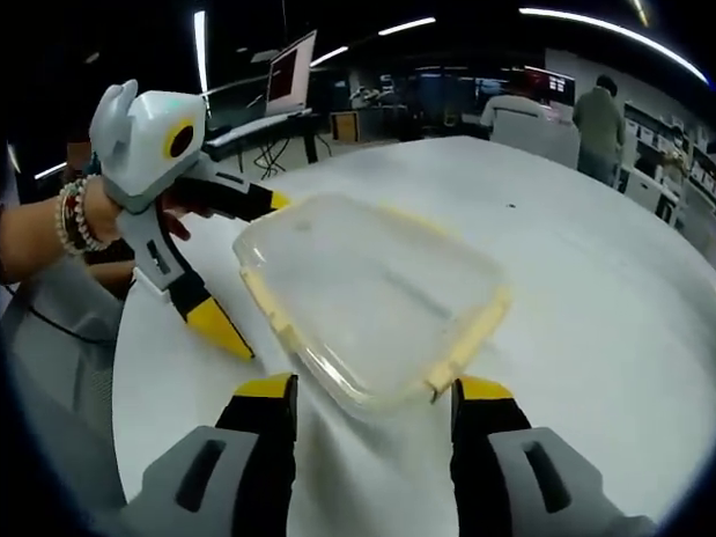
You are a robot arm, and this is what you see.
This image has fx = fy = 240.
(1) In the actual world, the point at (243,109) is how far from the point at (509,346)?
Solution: Around 6098 mm
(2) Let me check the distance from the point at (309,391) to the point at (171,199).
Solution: Around 188 mm
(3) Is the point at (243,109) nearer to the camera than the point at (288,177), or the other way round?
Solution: The point at (288,177)
